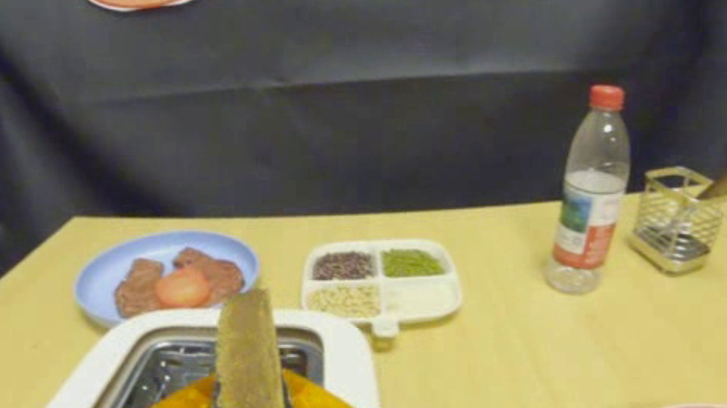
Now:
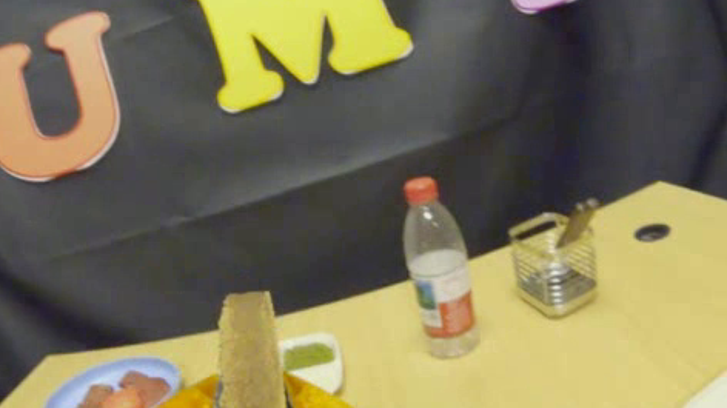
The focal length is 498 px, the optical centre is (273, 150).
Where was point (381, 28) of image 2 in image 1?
out of view
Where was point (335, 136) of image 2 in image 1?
[459, 36]
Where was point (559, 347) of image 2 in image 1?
[677, 303]
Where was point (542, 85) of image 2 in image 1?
[661, 49]
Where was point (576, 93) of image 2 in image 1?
[686, 67]
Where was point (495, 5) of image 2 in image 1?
out of view
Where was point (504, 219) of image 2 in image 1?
hidden
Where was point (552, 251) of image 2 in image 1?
[681, 206]
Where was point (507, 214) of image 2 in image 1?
hidden
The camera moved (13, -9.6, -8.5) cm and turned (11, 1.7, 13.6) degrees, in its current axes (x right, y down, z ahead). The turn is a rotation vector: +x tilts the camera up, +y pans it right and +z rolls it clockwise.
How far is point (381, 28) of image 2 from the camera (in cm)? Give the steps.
Match in image 1: out of view, so can't triangulate
Estimated depth ≈ 84.1 cm
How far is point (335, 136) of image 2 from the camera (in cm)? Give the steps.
Match in image 1: (459, 36)
Lens distortion: too large to triangulate
Estimated depth ≈ 85.0 cm
